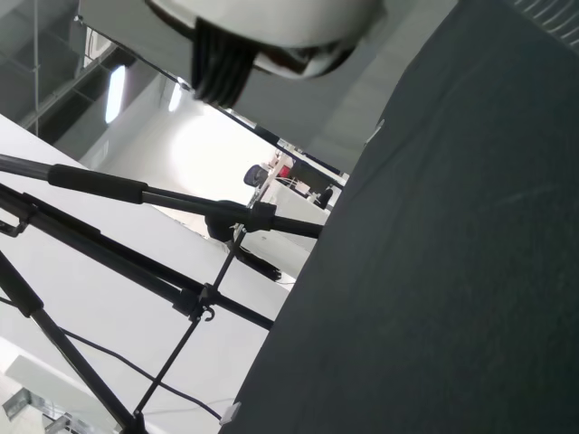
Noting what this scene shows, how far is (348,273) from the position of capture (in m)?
0.433

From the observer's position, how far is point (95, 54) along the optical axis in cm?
717.6

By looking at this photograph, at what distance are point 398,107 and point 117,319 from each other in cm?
166.9

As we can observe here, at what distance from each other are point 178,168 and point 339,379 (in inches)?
276.71

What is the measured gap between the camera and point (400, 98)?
2.393 ft

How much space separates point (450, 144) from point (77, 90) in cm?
742.1

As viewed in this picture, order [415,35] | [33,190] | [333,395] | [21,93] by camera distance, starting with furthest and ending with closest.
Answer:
[21,93] > [33,190] > [415,35] > [333,395]

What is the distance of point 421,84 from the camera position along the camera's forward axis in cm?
64.3

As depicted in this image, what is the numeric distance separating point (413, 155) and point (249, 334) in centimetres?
188.6

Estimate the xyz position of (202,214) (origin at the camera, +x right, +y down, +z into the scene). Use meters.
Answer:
(-0.125, -0.005, 0.769)

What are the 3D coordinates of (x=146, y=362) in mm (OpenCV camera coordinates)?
(-534, 529, 2035)

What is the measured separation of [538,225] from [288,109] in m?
2.107

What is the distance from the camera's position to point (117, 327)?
2.056 metres

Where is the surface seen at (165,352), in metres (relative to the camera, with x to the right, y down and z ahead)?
(-0.476, 0.504, 2.082)

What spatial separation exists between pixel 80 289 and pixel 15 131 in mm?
817

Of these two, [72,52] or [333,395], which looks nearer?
[333,395]

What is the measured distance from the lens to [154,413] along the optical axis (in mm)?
1939

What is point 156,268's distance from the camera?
34.59 inches

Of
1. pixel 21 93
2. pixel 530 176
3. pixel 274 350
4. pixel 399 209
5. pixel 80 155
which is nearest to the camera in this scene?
pixel 530 176

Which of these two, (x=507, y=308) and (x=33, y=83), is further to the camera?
(x=33, y=83)

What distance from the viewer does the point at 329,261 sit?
528 mm

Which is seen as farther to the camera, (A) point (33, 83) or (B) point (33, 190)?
(A) point (33, 83)

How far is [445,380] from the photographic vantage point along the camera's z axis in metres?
0.209
